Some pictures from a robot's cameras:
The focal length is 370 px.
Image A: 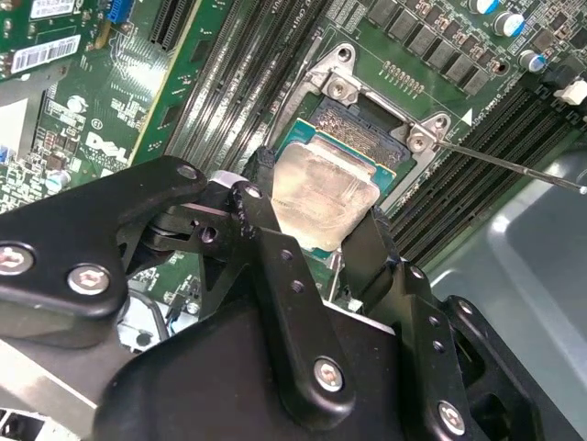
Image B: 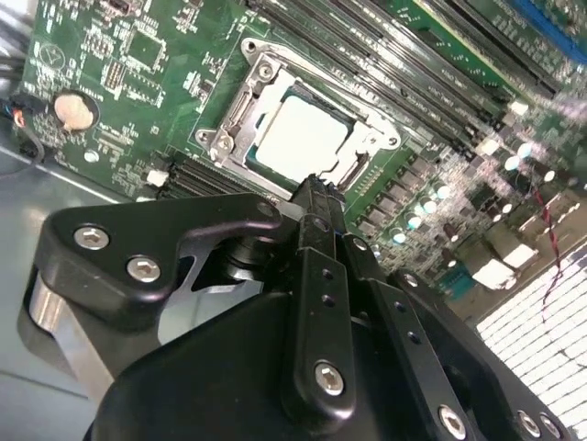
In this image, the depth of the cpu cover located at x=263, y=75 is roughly 18.4 cm.
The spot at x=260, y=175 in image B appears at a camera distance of 21.8 cm.
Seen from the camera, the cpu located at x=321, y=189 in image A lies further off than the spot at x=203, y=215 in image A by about 3.9 cm.
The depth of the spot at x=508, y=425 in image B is 7.6 cm.
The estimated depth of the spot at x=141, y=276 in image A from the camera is 22.9 cm.
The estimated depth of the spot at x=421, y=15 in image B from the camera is 15.2 cm.
